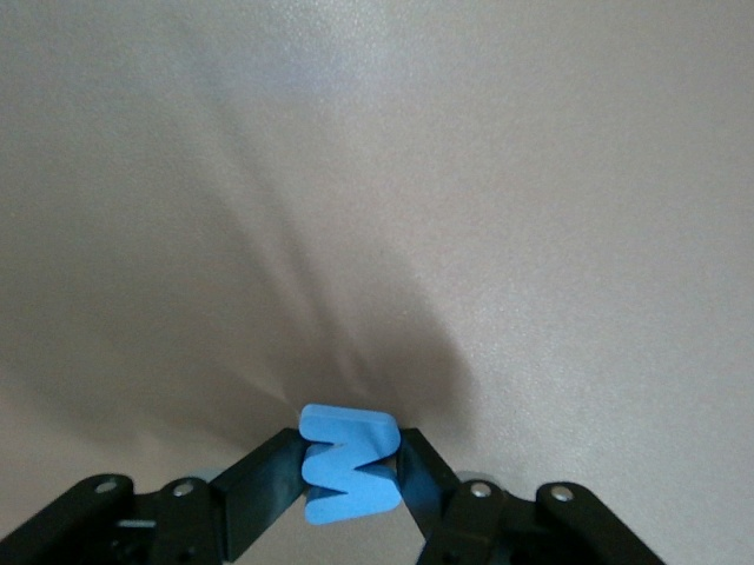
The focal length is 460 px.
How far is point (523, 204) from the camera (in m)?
0.144
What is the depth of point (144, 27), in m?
0.131
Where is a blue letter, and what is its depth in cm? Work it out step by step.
Pixel: (349, 489)
Opposite edges: (348, 409), (354, 517)
Span in the image = sqrt((354 - 348)**2 + (517 - 409)**2) = 108 px
Actual span ~ 3.4 cm
Distance = focal length * actual span / span in the image = 460 * 3.4 / 108 = 14.5 cm
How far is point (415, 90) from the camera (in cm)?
13.7
